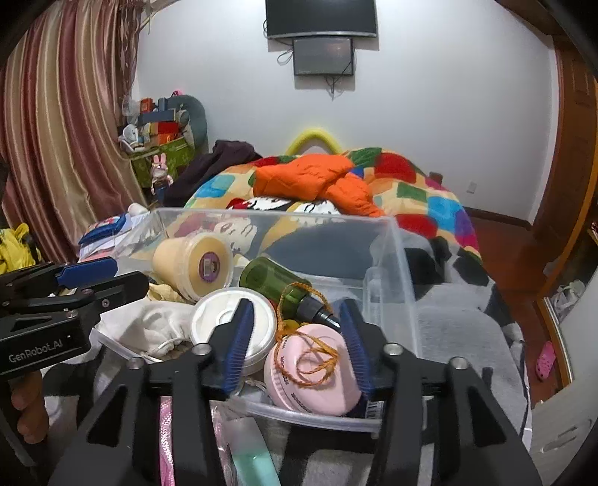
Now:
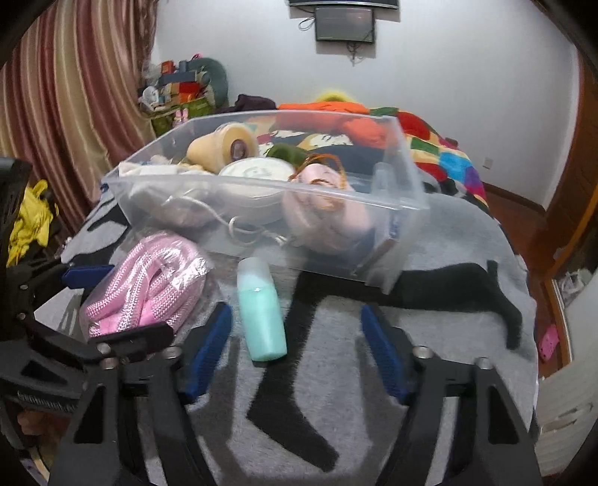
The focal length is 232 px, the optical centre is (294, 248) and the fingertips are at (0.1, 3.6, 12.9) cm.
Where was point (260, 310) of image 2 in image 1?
[259, 476]
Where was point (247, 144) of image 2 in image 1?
[219, 257]
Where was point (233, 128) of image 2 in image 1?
[203, 239]
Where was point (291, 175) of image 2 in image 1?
[272, 331]
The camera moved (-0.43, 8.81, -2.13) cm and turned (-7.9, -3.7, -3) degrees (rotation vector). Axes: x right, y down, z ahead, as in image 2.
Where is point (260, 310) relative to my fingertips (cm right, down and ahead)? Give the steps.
Same point in image 1: (259, 476)
Lens distortion: too large to triangulate
Depth ≈ 13.0 cm
Right of the camera ≈ -2.0 cm
Down from the camera ≈ 3.6 cm
From the fingertips = (right, down, depth) - fingertips = (-2.0, 3.6, 13.0) - (0.1, 3.6, 12.9) = (-2.1, 0.0, 0.1) cm
Between the fingers? maybe
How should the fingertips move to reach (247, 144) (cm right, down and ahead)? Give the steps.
Same point in image 1: (219, 257)
Lens distortion: too large to triangulate
Depth ≈ 23.2 cm
Right of the camera ≈ -5.2 cm
Down from the camera ≈ -11.4 cm
From the fingertips = (right, down, depth) - fingertips = (-5.2, -11.4, 23.2) - (0.1, 3.6, 12.9) = (-5.3, -15.0, 10.3) cm
Between the fingers? no
